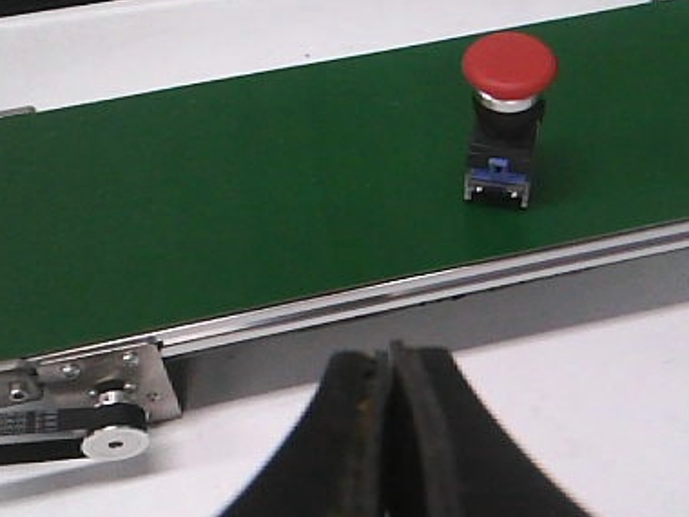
**is the point at <481, 434> more distant from the lens than the point at <524, 131>
Yes or no?**
No.

**Could you estimate how far the point at <174, 418> is from the camera (centimetres)?**
43.3 centimetres.

**Could you estimate how far the point at <352, 298> is from the camera (centimetres)?**
38.9 centimetres.

**Give me the range from the camera to the point at <309, 84>. I need it in centimetres.**
46.7 centimetres.

**What depth would a depth sensor at the camera report for the point at <185, 385> (centimetres)?**
44.3 centimetres.

**Camera distance of the point at <303, 307> (centimetres)?**
38.8 centimetres.

**Can you measure the point at <481, 434> to the point at <174, 418> (centimetres)?**
35.6 centimetres.

